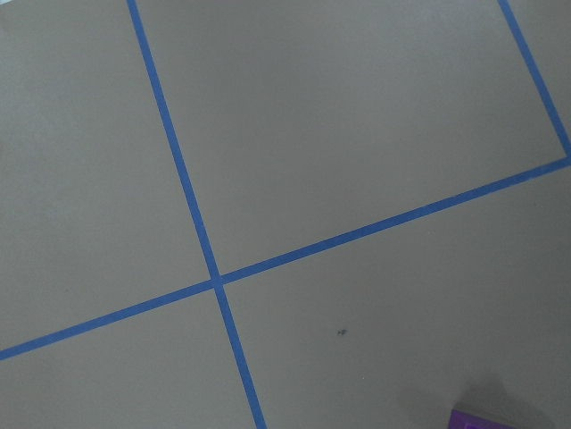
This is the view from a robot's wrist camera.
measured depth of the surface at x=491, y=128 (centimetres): 45
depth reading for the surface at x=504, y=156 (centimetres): 44
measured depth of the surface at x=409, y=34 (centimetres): 46
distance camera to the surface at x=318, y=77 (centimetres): 46
